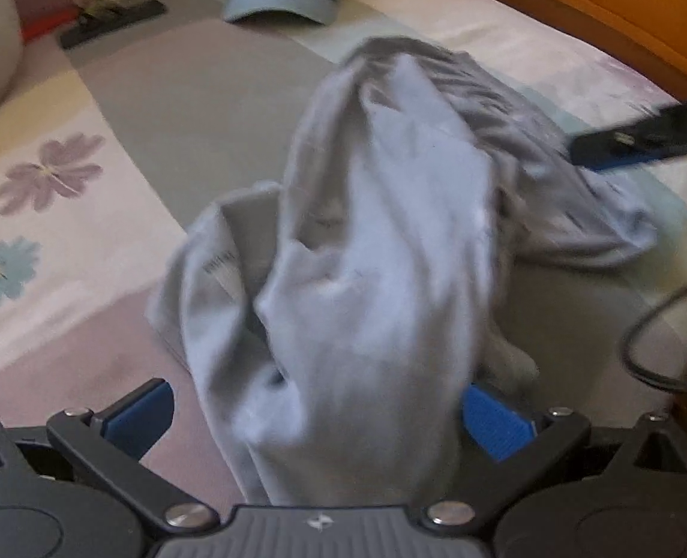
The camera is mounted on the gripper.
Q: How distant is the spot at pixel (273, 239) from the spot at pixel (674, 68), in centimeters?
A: ~71.9 cm
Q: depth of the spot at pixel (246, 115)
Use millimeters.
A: I'd estimate 372 mm.
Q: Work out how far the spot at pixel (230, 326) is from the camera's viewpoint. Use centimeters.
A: Close to 21.9 cm.
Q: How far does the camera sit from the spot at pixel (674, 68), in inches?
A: 20.7 in or so.
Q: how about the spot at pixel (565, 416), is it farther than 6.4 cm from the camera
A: Yes
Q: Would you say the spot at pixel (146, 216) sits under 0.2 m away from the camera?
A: No
